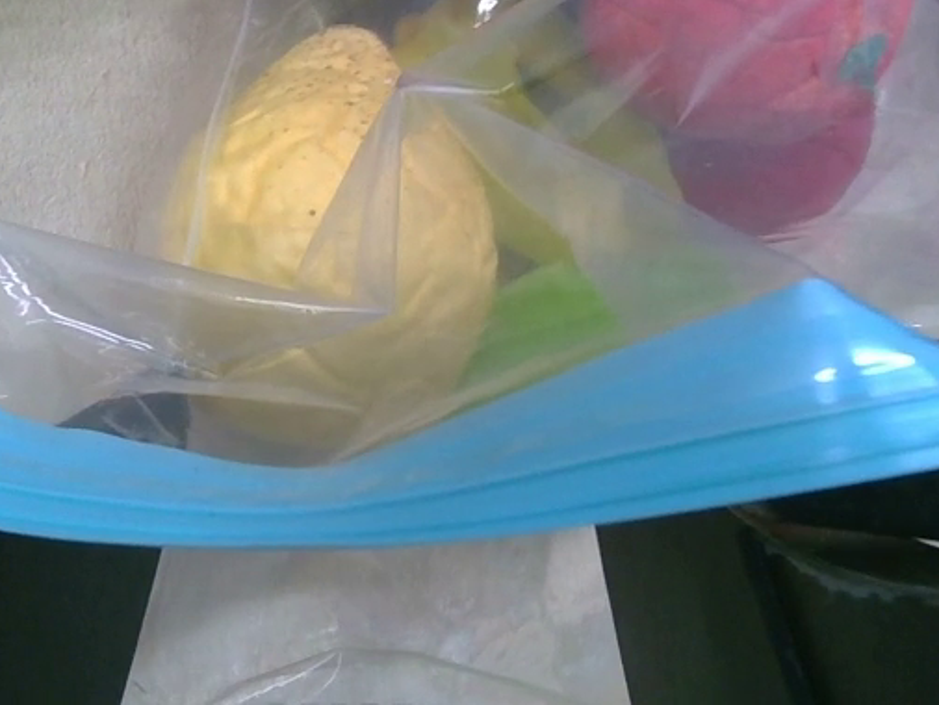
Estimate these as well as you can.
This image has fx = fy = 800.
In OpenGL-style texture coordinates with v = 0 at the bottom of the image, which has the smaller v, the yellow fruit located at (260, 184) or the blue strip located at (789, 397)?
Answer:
the blue strip
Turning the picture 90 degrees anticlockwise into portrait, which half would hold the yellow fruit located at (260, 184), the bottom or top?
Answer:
bottom
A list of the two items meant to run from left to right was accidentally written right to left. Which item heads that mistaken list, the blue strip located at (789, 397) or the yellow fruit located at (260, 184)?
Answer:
the blue strip
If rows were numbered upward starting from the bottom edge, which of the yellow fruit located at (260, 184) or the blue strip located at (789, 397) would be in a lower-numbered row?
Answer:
the blue strip
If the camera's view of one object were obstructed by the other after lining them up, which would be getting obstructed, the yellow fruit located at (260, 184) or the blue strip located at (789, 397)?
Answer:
the yellow fruit
